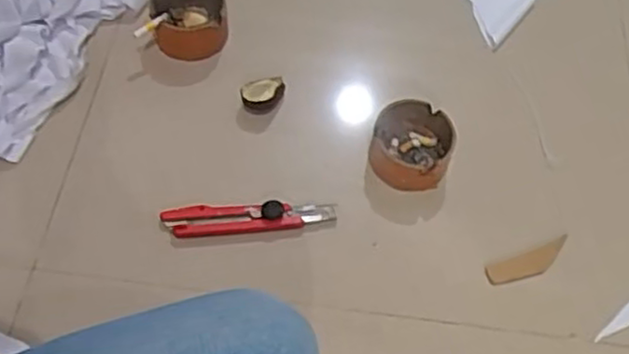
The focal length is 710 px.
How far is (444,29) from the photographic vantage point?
32.00 inches

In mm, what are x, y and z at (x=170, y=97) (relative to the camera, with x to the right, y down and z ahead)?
(-159, -88, 781)

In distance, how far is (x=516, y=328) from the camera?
25.87 inches

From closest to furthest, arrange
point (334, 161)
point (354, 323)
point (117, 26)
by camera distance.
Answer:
point (354, 323), point (334, 161), point (117, 26)

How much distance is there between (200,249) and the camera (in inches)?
26.85

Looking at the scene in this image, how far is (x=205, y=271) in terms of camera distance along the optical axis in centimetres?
66.9

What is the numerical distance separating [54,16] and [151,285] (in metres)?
0.34

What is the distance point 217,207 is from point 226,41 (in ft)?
0.69

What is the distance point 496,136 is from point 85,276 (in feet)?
1.44

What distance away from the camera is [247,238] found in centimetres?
68.6

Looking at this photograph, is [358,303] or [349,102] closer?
[358,303]

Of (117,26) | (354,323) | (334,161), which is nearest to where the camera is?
(354,323)

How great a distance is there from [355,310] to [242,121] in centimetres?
24.0

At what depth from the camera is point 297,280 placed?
2.199 feet

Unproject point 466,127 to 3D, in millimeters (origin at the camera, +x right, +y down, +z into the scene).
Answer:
(161, -52, 747)

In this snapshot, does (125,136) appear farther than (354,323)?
Yes

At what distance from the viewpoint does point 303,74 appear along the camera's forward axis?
77.3 centimetres

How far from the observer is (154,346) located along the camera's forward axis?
0.49 metres

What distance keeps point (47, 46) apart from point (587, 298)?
24.42 inches

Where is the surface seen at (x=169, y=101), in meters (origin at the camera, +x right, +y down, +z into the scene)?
(-0.160, -0.083, 0.779)

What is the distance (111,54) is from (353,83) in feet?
0.91

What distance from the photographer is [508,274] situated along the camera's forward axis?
68.4 cm

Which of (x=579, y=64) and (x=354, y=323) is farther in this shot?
(x=579, y=64)
